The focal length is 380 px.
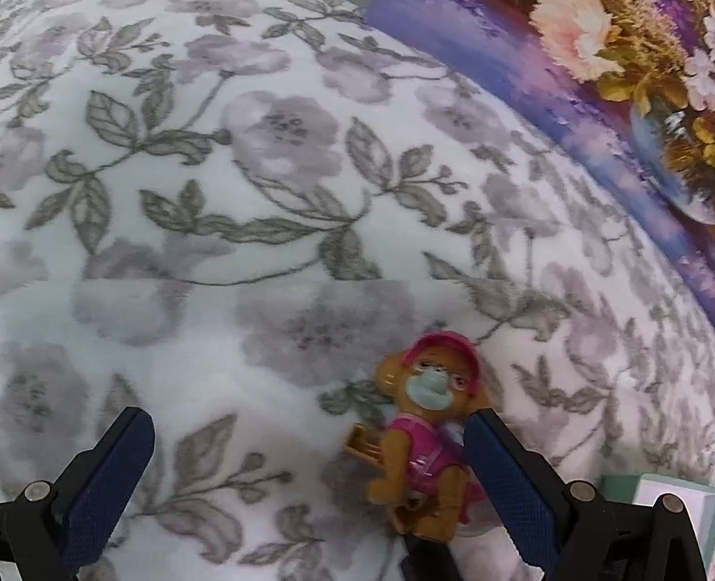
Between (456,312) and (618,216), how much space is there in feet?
0.795

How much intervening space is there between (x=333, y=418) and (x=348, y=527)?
4.8cm

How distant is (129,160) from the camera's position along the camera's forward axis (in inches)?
6.09

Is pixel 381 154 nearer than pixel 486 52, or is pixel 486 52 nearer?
pixel 381 154

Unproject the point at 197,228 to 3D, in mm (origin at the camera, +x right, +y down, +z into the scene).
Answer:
(-70, -28, 156)

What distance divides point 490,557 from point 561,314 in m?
0.136

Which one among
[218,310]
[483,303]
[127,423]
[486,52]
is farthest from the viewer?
[486,52]

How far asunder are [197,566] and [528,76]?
379 millimetres

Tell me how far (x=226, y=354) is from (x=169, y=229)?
6.2cm

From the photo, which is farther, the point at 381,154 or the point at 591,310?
the point at 591,310

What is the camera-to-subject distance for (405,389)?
139mm

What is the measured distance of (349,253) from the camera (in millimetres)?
176

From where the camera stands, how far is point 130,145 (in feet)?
0.516

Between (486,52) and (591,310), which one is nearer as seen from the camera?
(591,310)

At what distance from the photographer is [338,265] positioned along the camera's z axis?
0.172m

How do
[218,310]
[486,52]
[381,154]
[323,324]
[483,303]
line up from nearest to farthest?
[218,310] → [323,324] → [483,303] → [381,154] → [486,52]

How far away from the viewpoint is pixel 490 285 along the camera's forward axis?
0.184 metres

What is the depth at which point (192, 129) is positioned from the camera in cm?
17.2

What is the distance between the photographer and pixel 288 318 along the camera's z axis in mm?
148

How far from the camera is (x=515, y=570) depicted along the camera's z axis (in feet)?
0.493

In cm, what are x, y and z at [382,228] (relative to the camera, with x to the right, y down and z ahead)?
(1.3, -3.1, 18.8)

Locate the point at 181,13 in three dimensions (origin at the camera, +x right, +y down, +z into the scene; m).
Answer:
(-0.122, -0.211, 0.205)

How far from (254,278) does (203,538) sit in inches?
4.35
